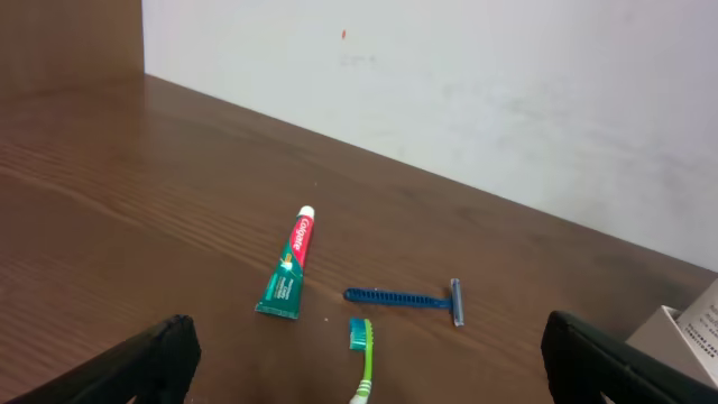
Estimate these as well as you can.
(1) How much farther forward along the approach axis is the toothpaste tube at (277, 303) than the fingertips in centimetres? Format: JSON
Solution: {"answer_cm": 16}
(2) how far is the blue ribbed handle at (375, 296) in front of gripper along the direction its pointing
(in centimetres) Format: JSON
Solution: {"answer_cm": 19}
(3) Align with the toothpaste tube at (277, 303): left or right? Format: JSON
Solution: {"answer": "left"}
